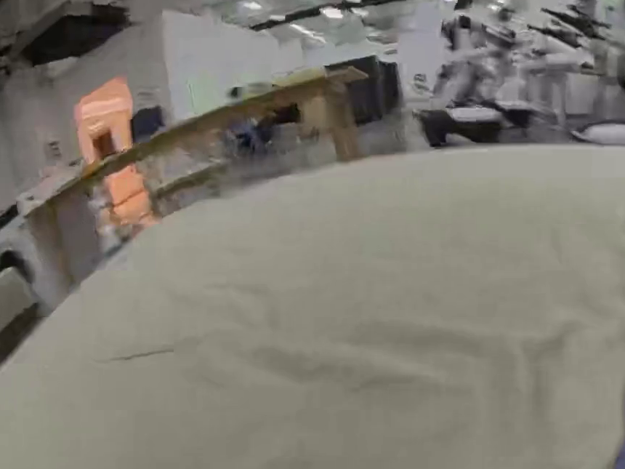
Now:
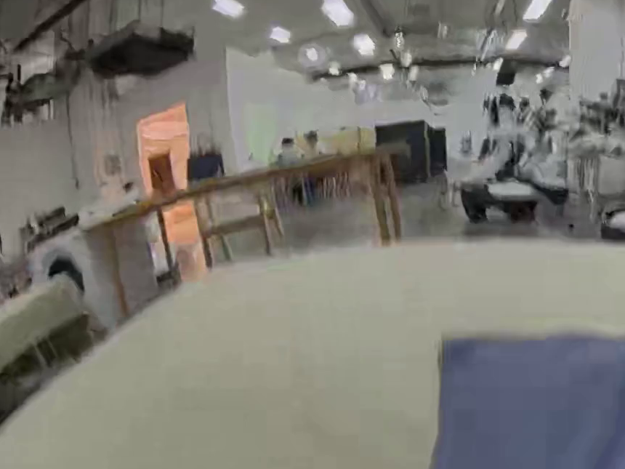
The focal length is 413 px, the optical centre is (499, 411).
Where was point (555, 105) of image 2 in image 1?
[515, 28]
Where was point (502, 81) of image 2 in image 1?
[459, 6]
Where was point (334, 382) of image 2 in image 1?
[310, 292]
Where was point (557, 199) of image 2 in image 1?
[521, 121]
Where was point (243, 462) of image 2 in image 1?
[186, 418]
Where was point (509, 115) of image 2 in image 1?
[468, 39]
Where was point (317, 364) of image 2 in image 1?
[285, 276]
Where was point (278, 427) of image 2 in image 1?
[235, 360]
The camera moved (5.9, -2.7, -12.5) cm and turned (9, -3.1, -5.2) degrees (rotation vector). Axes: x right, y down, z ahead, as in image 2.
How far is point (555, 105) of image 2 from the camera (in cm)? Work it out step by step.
Same point in image 1: (515, 28)
Lens distortion: too large to triangulate
Depth by eye ≈ 388.8 cm
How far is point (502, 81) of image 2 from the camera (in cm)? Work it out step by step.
Same point in image 1: (459, 6)
Lens distortion: too large to triangulate
Depth by eye ≈ 295.8 cm
